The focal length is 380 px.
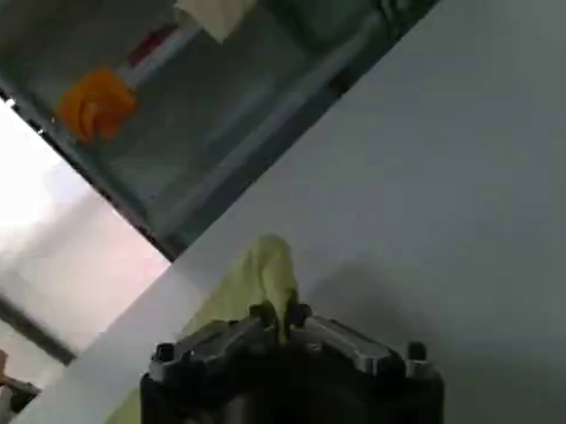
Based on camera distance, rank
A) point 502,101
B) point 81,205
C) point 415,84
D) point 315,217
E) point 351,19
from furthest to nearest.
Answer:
point 81,205
point 351,19
point 415,84
point 315,217
point 502,101

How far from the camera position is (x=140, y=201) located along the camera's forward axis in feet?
4.514

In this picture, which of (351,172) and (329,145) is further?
(329,145)

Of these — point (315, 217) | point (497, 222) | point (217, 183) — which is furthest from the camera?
point (217, 183)

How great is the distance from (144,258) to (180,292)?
124.1 cm

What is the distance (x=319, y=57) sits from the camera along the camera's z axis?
4.579 feet

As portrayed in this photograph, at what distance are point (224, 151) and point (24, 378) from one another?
133.3 cm

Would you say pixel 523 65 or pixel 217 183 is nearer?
pixel 523 65

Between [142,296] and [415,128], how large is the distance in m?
0.428

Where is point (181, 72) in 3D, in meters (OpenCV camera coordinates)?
(-0.373, -0.512, 1.371)

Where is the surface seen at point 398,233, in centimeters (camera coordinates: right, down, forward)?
(8.7, 1.6, 29.8)

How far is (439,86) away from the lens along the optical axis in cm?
44.3

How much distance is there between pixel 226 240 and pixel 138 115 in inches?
39.87

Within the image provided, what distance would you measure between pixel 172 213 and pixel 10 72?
0.733 meters

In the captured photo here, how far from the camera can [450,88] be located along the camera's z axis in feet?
1.390

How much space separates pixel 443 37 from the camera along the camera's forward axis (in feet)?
1.821

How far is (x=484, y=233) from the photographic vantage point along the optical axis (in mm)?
246

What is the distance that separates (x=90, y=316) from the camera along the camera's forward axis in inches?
62.78

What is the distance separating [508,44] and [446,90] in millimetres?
74

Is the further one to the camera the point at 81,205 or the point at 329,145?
the point at 81,205

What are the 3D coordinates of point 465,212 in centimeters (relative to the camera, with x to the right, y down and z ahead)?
(12.4, 0.1, 27.0)

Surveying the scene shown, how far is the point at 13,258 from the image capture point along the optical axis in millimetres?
1447

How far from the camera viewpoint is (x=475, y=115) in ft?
1.155
